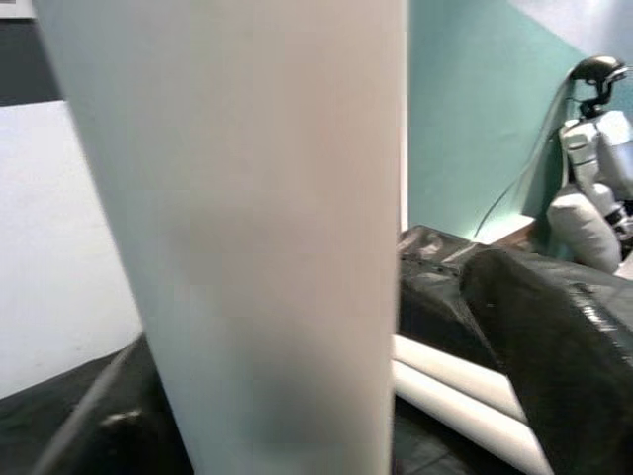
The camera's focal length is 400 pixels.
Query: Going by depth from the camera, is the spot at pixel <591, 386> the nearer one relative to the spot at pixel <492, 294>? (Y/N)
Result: Y
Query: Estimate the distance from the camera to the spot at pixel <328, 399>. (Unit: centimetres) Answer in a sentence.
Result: The spot at pixel <328, 399> sits about 6.0 cm away.
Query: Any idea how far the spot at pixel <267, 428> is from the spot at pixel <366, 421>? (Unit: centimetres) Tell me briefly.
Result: approx 1.6 cm
